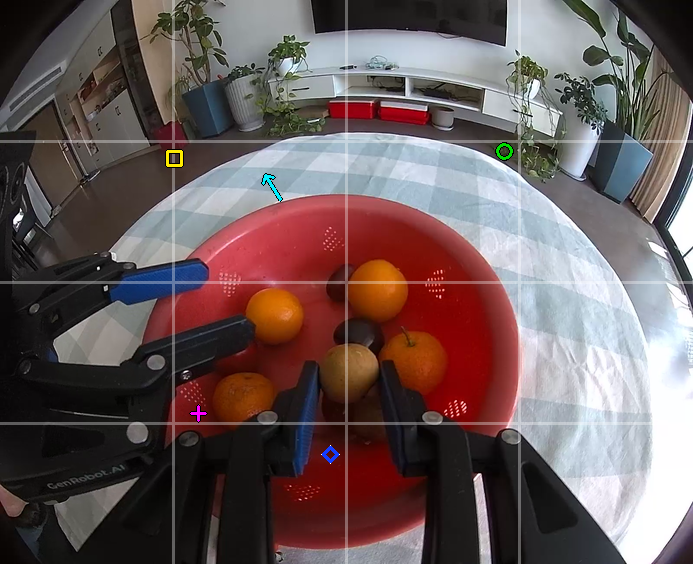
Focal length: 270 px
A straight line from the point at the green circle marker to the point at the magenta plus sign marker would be 188.8 cm long.
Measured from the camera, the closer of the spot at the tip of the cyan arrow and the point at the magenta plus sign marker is the point at the magenta plus sign marker.
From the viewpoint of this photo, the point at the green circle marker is 128.4 cm away.
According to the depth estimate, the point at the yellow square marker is 179.7 cm from the camera.
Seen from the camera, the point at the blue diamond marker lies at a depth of 12.5 cm.
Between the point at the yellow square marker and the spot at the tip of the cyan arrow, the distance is 236.9 cm.
